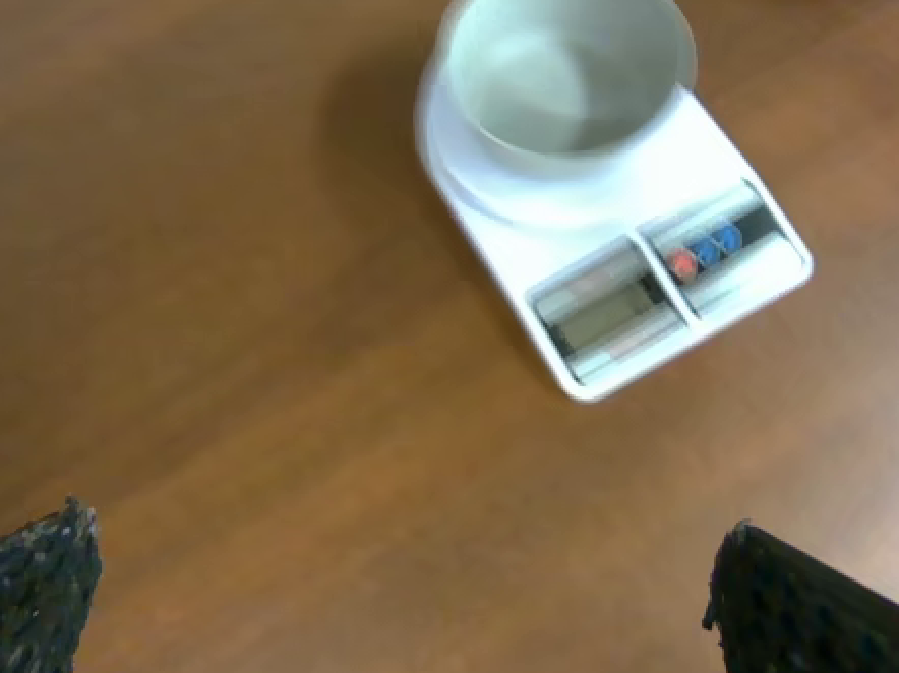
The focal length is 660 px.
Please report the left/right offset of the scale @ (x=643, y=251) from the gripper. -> Just about 12.4 centimetres right.
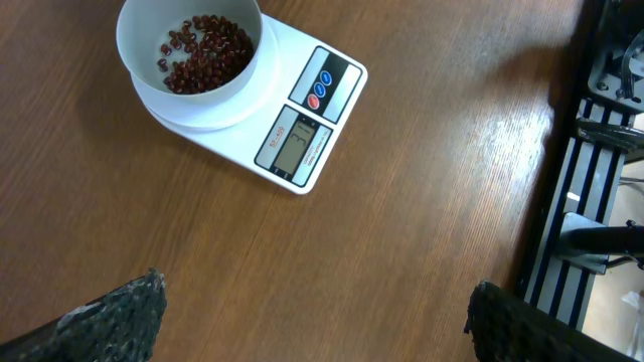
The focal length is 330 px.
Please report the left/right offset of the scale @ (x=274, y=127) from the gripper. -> Just about 4.8 centimetres left.
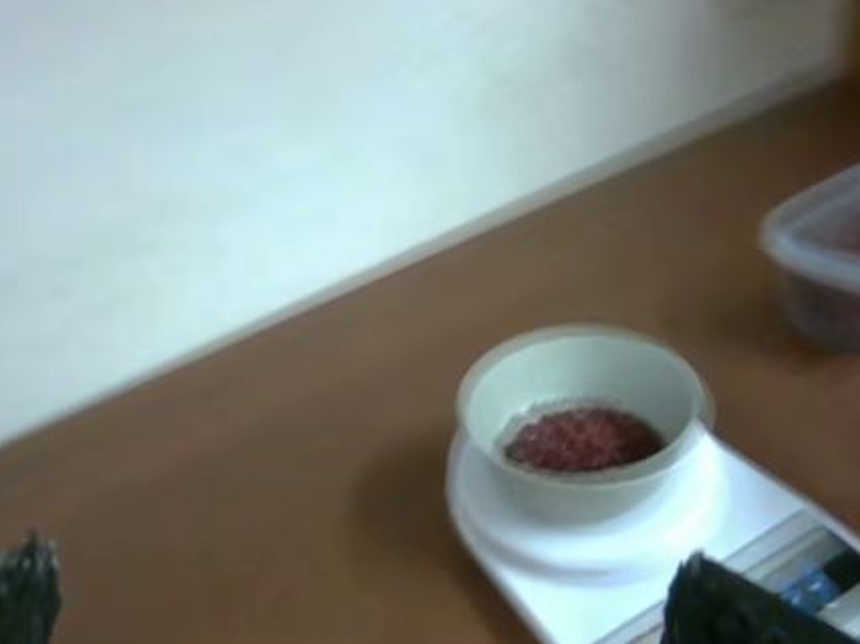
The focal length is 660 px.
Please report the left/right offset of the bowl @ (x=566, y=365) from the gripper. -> Just about 11.5 centimetres right.
